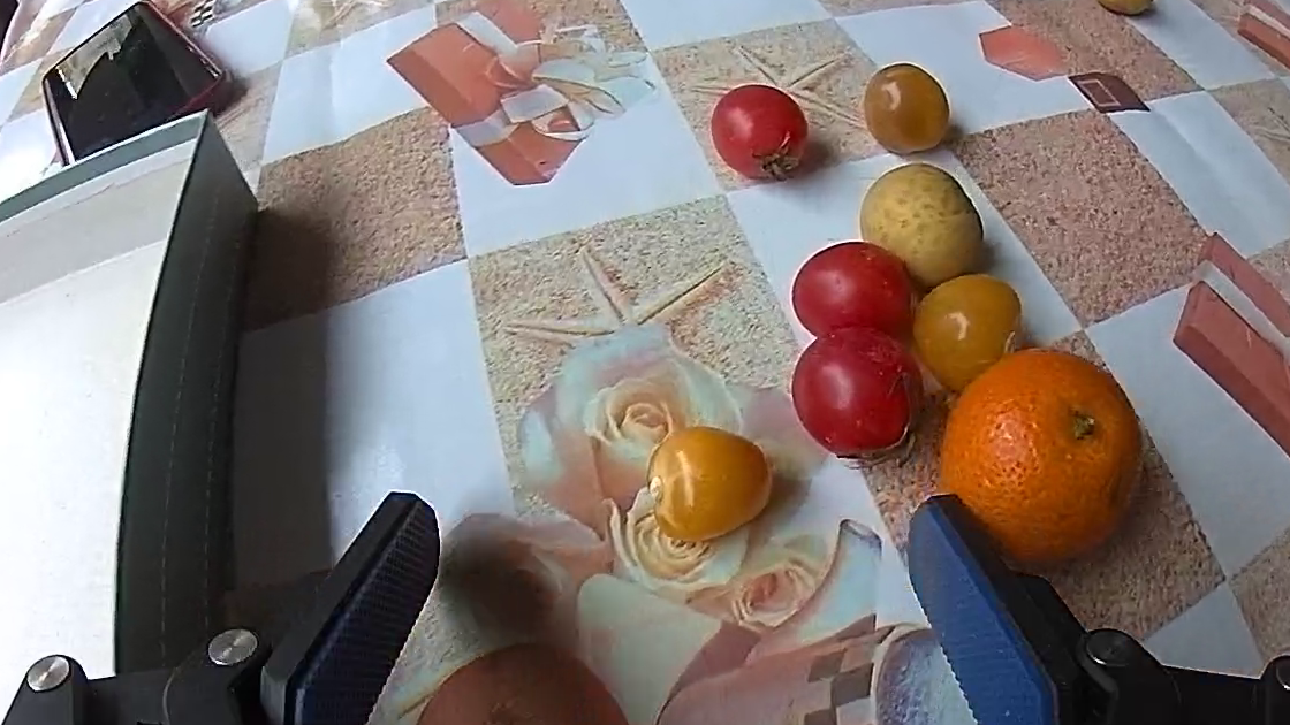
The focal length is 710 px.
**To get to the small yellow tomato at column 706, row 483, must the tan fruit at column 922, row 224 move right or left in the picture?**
Left.

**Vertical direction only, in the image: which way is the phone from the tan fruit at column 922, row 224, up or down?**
Up.

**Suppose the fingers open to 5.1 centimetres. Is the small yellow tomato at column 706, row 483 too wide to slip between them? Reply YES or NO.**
NO.

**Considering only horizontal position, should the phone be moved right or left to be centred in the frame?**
Right.

